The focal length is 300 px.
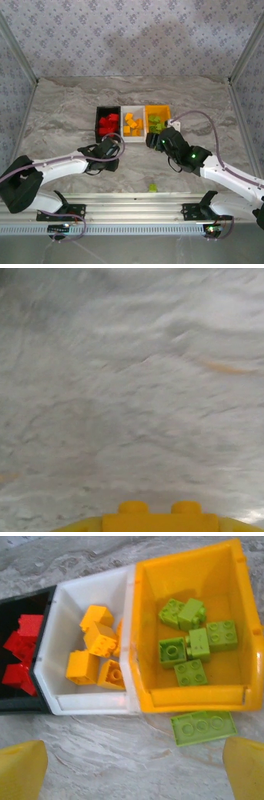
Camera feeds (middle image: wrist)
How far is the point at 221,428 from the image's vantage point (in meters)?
0.110

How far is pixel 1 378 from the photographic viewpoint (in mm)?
108

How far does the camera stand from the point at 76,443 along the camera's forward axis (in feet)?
0.355

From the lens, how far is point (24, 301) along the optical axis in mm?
109

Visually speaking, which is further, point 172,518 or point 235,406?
point 235,406

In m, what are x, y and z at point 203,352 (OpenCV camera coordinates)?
(0.026, -0.017, 0.110)

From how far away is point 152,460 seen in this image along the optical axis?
0.109 metres

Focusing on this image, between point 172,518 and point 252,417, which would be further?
point 252,417

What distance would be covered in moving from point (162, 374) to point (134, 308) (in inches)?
1.00

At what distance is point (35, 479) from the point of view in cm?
10.7

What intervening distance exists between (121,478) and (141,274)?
7.3 cm

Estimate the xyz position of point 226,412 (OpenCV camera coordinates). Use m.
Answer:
(0.035, 0.005, 0.110)

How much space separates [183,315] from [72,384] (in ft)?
0.154

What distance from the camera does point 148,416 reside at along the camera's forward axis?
0.358 feet

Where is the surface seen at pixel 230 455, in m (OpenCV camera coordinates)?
(0.037, 0.021, 0.110)

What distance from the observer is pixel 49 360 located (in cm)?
10.9

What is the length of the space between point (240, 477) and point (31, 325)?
9.3 centimetres

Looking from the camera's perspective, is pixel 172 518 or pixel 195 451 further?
pixel 195 451

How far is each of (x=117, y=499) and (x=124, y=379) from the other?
0.043 metres

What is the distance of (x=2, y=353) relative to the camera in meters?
0.108

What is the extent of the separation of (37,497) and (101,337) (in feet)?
0.200
